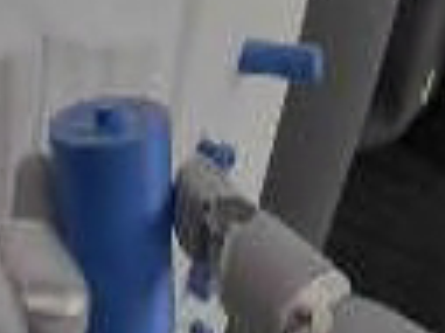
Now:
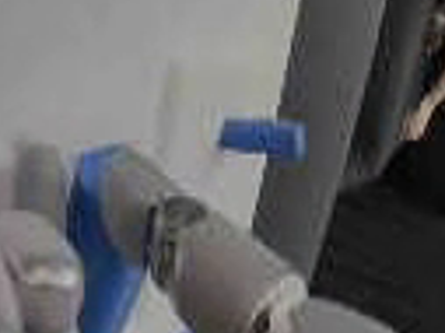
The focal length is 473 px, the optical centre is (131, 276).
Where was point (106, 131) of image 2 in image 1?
[132, 41]
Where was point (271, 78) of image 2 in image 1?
[293, 3]
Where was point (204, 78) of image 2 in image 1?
[227, 2]
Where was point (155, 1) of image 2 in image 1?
out of view
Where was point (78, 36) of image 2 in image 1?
out of view
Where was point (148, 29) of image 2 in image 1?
out of view
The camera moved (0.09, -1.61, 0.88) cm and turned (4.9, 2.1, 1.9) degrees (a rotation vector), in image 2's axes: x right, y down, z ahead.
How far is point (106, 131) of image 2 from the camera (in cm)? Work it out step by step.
Match in image 1: (132, 41)
Lens distortion: too large to triangulate
Estimated depth: about 19.0 cm
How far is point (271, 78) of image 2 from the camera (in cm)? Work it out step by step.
Match in image 1: (293, 3)
Lens distortion: too large to triangulate
Estimated depth: about 31.5 cm
